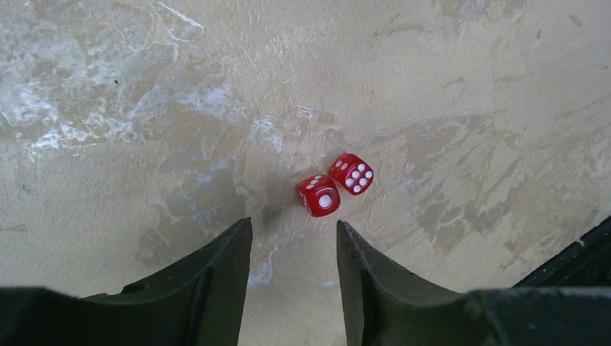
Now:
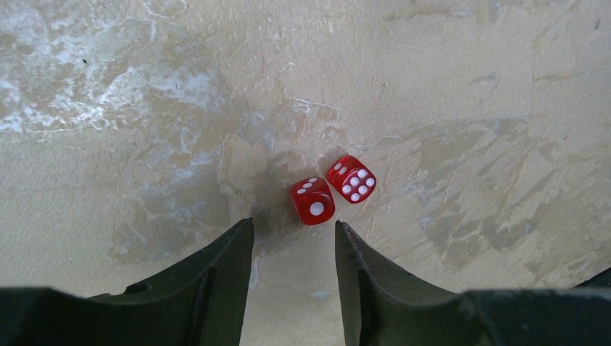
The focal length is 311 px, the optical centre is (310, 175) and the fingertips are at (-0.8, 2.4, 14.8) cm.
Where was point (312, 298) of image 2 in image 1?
[322, 289]
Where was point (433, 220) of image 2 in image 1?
[422, 208]
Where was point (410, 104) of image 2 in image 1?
[395, 106]
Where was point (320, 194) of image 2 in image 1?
[326, 188]
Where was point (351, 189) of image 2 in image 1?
[353, 181]
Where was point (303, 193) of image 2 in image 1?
[312, 188]
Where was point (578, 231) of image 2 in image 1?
[544, 211]
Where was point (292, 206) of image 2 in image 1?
[300, 202]
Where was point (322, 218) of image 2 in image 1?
[329, 210]
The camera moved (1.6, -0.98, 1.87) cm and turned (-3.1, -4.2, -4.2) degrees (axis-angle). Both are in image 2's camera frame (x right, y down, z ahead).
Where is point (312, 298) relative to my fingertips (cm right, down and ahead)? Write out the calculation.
Same point in image 1: (322, 289)
Lens distortion: small
Corrected for the turn = (322, 289) rotated by (3.1, 4.2, 4.2) degrees = (337, 272)
Disparity in y = 272 - 298 = -26 px
Pixels from centre = 272 - 175 = 97 px
Depth = (focal length · move down - pixels from centre · move ahead) / disparity = (311 · (-0.98) - 97 · 1.87) / (-26) = (-304.78 - 181.39) / (-26) = -486.17 / (-26) = 18.7 cm
Right of the camera = (x - centre x) · depth / focal length = (312 - 310) · 18.7 / 311 = 0.1 cm
Down from the camera = (y - centre y) · depth / focal length = (298 - 175) · 18.7 / 311 = 7.4 cm
Offset = (right, down, depth) - fingertips = (0.1, 7.4, 18.7) - (-0.8, 2.4, 14.8) = (0.9, 5.0, 3.9) cm
Between the fingers? no
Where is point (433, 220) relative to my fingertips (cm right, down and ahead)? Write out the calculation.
Same point in image 1: (422, 208)
Lens distortion: small
Corrected for the turn = (422, 208) rotated by (3.1, 4.2, 4.2) degrees = (446, 201)
Disparity in y = 201 - 220 = -19 px
Pixels from centre = 201 - 175 = 26 px
Depth = (focal length · move down - pixels from centre · move ahead) / disparity = (311 · (-0.98) - 26 · 1.87) / (-19) = (-304.78 - 48.62) / (-19) = -353.4 / (-19) = 18.6 cm
Right of the camera = (x - centre x) · depth / focal length = (433 - 310) · 18.6 / 311 = 7.4 cm
Down from the camera = (y - centre y) · depth / focal length = (220 - 175) · 18.6 / 311 = 2.7 cm
Offset = (right, down, depth) - fingertips = (7.4, 2.7, 18.6) - (-0.8, 2.4, 14.8) = (8.2, 0.3, 3.8) cm
Between the fingers? no
